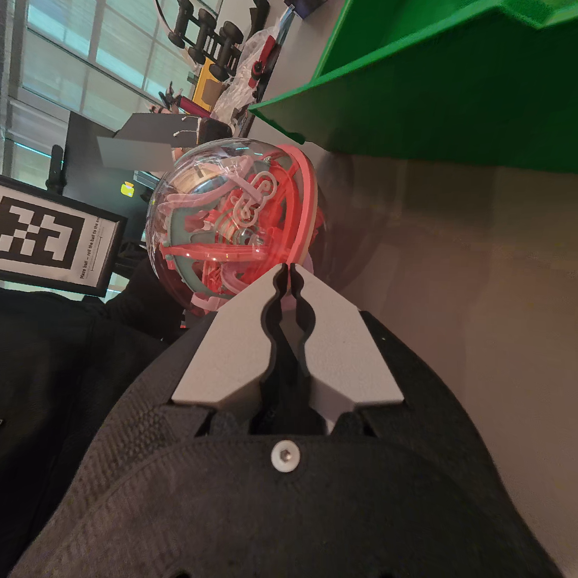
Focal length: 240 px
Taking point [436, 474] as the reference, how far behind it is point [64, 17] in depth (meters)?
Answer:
3.242 metres
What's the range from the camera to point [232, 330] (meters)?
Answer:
0.086 metres
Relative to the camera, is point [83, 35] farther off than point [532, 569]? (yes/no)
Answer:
Yes
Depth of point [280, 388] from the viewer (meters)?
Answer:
0.245 metres
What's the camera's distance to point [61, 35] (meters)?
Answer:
3.358 metres
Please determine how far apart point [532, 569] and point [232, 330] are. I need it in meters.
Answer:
0.082 metres
